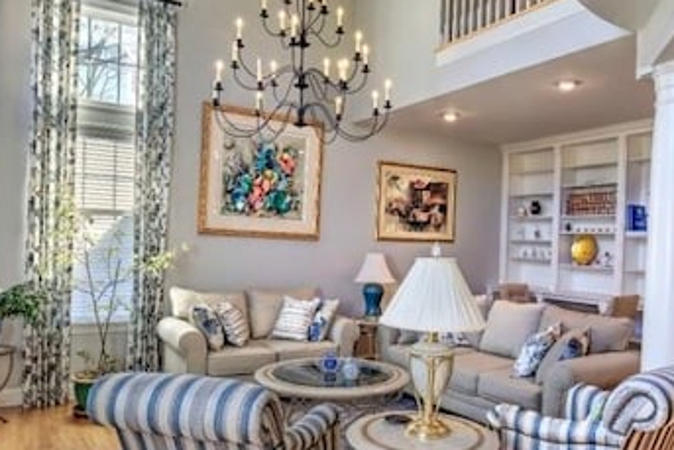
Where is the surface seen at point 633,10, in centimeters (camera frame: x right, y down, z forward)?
(155, -112, 301)

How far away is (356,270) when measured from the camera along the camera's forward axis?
6522mm

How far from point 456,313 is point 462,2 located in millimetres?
3531

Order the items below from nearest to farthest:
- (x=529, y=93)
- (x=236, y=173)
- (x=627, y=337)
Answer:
(x=627, y=337), (x=529, y=93), (x=236, y=173)

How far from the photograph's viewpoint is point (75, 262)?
5.05 m

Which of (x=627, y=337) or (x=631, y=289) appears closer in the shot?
(x=627, y=337)

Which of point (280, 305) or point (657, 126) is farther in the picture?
point (280, 305)

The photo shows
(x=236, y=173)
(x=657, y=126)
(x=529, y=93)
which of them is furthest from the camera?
(x=236, y=173)

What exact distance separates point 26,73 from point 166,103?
3.45 feet

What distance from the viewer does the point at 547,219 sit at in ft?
23.0

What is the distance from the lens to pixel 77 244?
504 centimetres

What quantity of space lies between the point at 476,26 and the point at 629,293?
3205mm

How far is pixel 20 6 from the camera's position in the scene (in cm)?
494

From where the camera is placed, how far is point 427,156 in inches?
273

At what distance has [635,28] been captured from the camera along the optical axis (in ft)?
10.6

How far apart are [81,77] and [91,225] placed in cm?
125

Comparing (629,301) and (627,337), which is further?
(629,301)

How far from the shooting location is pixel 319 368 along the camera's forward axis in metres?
3.91

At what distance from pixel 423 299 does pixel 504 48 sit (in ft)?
9.16

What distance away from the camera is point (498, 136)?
683cm

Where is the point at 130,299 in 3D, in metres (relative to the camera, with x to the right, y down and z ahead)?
(-1.77, 0.66, 5.29)

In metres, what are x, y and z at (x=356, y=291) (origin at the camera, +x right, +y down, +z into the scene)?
(0.24, 0.74, 6.52)

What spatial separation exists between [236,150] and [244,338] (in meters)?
1.84
